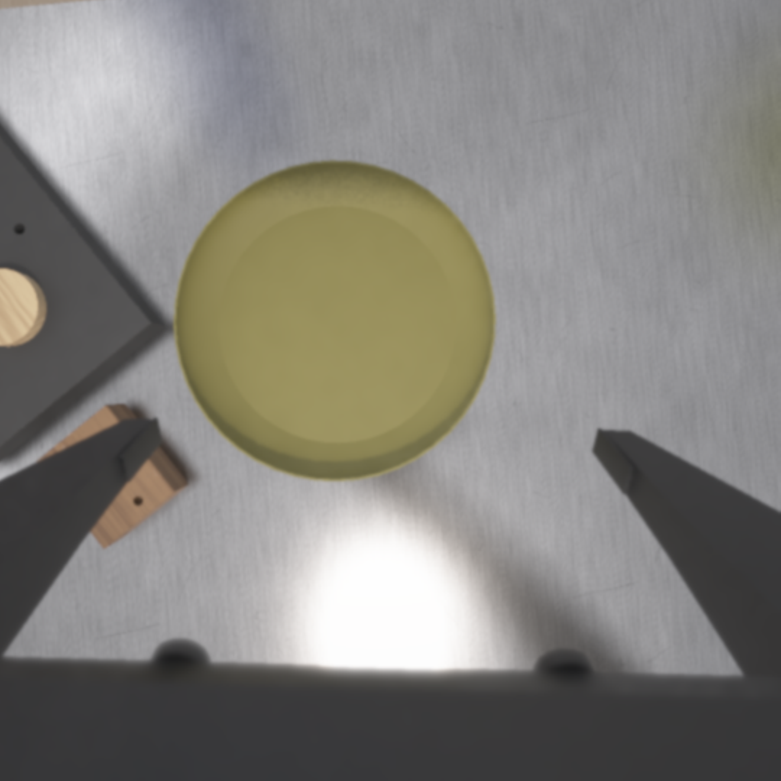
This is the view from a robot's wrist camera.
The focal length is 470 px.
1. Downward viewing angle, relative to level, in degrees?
89
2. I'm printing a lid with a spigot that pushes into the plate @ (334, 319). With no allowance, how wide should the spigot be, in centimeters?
18
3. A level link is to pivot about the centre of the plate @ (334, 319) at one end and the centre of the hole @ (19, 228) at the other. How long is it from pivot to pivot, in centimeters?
19
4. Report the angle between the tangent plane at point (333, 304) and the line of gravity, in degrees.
90
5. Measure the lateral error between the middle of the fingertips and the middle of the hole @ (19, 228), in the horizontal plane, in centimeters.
23
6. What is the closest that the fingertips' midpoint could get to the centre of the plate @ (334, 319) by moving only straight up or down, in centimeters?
5
